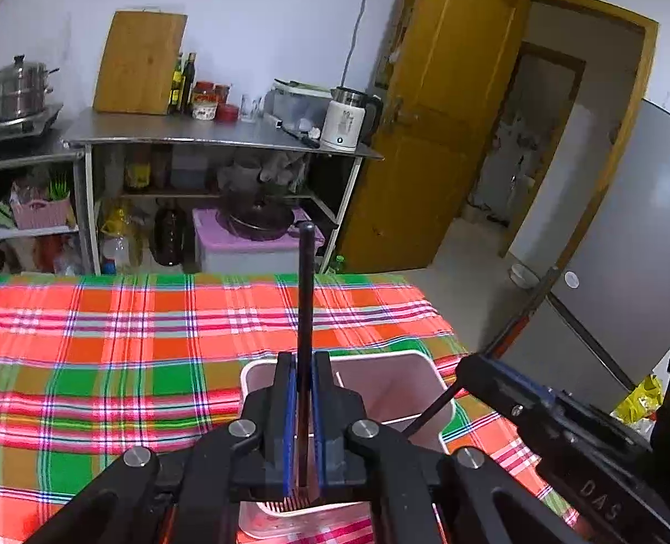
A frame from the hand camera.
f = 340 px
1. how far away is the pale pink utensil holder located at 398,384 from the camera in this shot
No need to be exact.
approximately 27 centimeters
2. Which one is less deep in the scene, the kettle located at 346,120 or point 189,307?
point 189,307
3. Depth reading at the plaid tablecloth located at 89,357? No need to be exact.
approximately 30 centimeters
